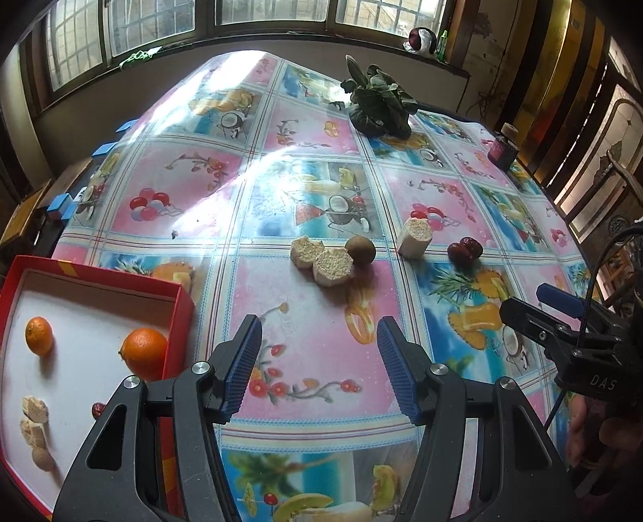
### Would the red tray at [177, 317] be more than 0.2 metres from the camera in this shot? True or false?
false

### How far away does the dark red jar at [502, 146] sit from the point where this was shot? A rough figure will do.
~34 centimetres

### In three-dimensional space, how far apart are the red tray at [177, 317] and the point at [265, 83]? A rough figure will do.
~39 centimetres

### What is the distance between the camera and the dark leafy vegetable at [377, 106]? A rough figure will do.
~33 centimetres

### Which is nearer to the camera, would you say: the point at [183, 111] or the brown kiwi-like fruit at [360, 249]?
the brown kiwi-like fruit at [360, 249]

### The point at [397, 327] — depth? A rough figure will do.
~11 centimetres

